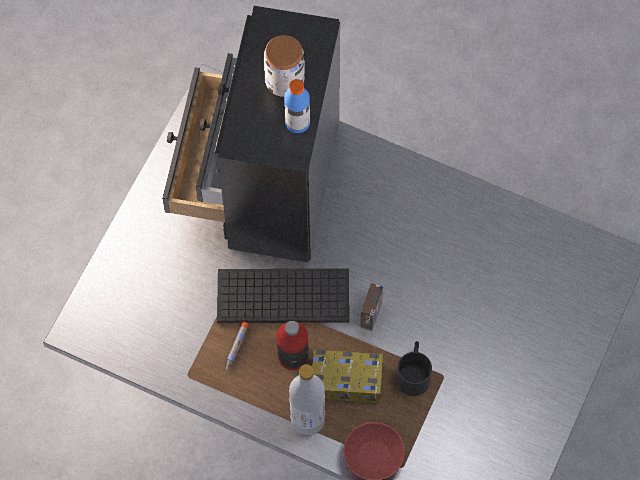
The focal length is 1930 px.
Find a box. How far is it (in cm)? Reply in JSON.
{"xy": [349, 375], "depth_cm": 427.8}
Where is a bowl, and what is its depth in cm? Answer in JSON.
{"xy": [374, 451], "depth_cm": 426.2}
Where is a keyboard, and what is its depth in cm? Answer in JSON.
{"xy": [283, 295], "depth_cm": 440.4}
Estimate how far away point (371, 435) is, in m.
4.270
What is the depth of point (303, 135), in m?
4.070
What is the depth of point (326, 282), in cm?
441.7
